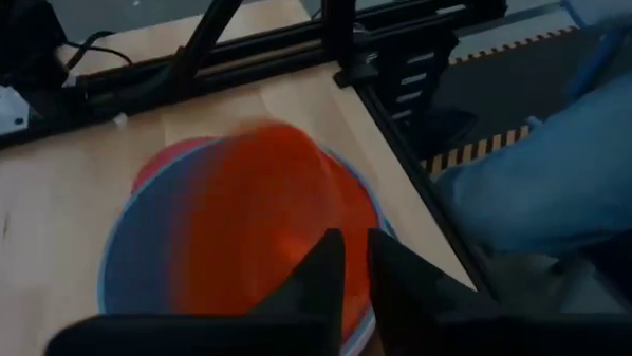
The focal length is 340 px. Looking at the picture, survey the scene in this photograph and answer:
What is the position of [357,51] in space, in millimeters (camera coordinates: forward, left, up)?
(459, -56, 170)

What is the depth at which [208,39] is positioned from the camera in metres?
0.399

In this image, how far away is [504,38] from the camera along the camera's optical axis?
1.381m

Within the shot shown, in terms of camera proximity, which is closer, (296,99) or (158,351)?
(158,351)

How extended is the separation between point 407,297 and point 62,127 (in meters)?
0.504

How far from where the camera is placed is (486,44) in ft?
4.476

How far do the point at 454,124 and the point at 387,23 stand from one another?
0.694 metres

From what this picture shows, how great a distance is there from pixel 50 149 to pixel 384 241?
1.591 ft

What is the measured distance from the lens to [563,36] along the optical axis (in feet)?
4.510

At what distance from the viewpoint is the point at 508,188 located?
54.6 centimetres

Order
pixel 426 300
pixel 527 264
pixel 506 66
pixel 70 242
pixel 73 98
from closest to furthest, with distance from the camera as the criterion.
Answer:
pixel 426 300
pixel 70 242
pixel 73 98
pixel 527 264
pixel 506 66

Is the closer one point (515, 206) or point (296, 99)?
point (296, 99)

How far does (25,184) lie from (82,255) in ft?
0.433

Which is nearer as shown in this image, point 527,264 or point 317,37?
point 317,37

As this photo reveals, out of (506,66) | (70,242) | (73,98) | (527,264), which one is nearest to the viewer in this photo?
(70,242)

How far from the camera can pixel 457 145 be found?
109.8 centimetres

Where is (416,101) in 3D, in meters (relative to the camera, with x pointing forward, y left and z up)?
(0.581, -0.173, 0.130)

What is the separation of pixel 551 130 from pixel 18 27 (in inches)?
27.71

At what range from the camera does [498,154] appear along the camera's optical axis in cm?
58.2

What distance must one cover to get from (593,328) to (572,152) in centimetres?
61.4

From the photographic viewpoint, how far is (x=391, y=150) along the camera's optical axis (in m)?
0.402

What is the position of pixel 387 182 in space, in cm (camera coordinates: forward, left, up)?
(37.9, -8.0, -0.5)

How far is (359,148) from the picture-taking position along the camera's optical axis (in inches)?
15.98
